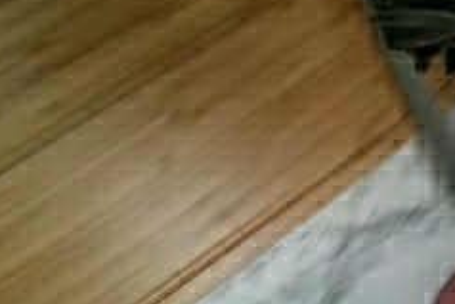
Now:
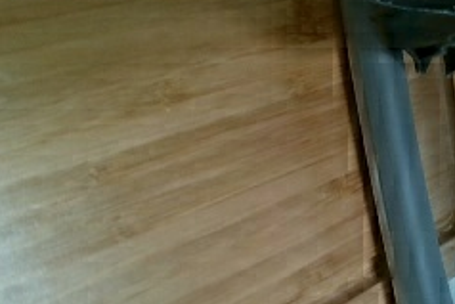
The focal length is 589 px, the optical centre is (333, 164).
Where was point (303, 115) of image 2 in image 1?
[348, 58]
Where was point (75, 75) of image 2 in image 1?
[258, 70]
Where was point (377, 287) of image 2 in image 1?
[405, 123]
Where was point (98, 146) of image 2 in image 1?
[273, 92]
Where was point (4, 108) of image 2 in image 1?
[241, 87]
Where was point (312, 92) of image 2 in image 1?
[350, 47]
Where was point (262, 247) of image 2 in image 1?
[345, 116]
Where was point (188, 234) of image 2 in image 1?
[313, 116]
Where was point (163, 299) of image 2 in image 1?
[310, 142]
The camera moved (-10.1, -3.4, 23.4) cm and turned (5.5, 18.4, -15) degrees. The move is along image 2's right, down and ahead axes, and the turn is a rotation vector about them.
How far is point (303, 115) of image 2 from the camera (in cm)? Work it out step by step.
Same point in image 1: (348, 58)
Lens distortion: small
Without the rotation = (348, 58) rotated by (-5.5, -18.4, 15) degrees = (178, 95)
Disparity in x = 178 − 303 = -125 px
Pixels from centre = 178 − 333 = -155 px
Depth = (focal length × move right − pixels from centre × move ahead) / disparity = (589 × (-10.1) − (-155) × 23.4) / (-125) = (-5948.9 − (-3627)) / (-125) = -2321.9 / (-125) = 18.6 cm
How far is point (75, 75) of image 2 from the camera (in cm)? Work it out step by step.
Same point in image 1: (258, 70)
Lens distortion: small
Without the rotation = (258, 70) rotated by (-5.5, -18.4, 15) degrees = (78, 78)
Disparity in x = 78 − 75 = 3 px, too small to triangulate
Depth by eye ≈ 14.6 cm
